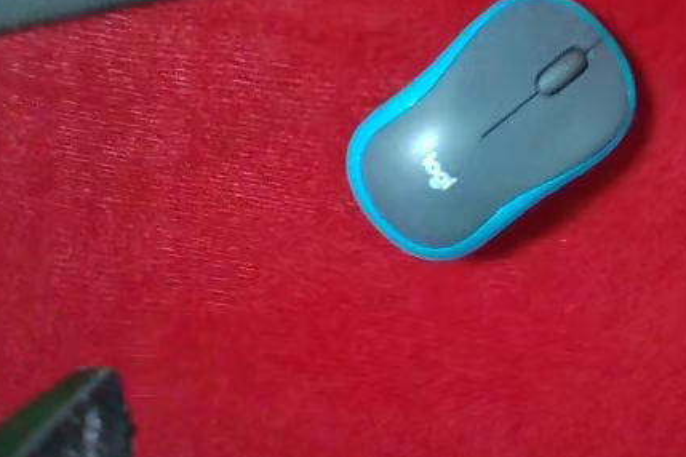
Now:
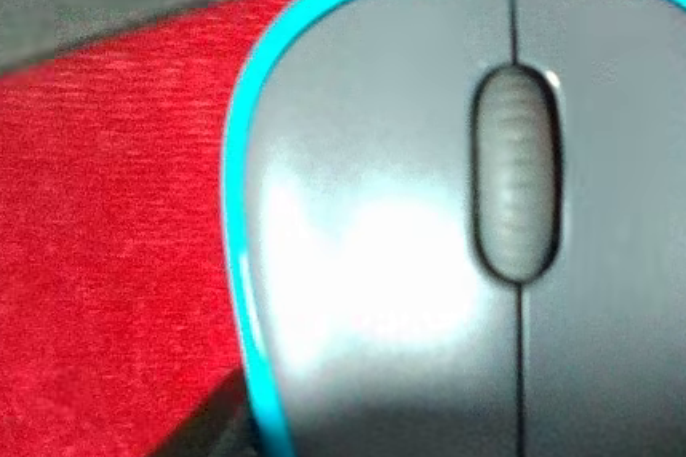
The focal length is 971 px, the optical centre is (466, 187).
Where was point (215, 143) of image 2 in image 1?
[188, 85]
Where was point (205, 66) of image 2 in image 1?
[191, 32]
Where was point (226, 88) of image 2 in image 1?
[203, 48]
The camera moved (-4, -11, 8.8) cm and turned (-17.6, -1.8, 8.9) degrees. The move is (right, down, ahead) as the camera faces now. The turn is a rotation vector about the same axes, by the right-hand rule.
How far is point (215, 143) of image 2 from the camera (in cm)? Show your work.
In image 1: (188, 85)
Lens distortion: small
Without the rotation = (188, 85) rotated by (17.6, 1.8, -8.9) degrees = (163, -186)
Shift in y = -186 - 143 = -329 px
Pixels from centre = -186 - 187 = -373 px
Depth = (focal length × move down - pixels from centre × move ahead) / shift = (971 × (-11) - (-373) × 8.8) / (-329) = (-10681 - (-3282.4)) / (-329) = -7398.6 / (-329) = 22.5 cm
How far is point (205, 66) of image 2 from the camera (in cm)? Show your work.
In image 1: (191, 32)
Lens distortion: small
Without the rotation = (191, 32) rotated by (17.6, 1.8, -8.9) degrees = (152, -248)
Shift in y = -248 - 66 = -314 px
Pixels from centre = -248 - 187 = -435 px
Depth = (focal length × move down - pixels from centre × move ahead) / shift = (971 × (-11) - (-435) × 8.8) / (-314) = (-10681 - (-3828)) / (-314) = -6853 / (-314) = 21.8 cm
